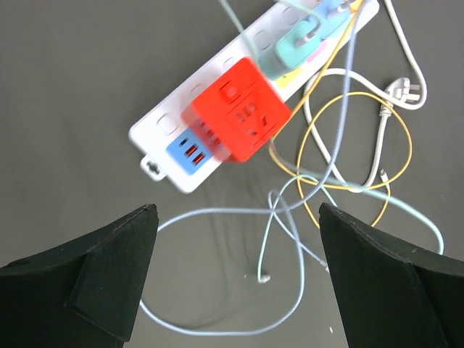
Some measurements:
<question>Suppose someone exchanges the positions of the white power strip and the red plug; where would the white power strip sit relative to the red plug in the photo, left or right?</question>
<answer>Right.</answer>
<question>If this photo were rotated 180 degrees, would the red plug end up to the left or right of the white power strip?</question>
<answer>Left.</answer>
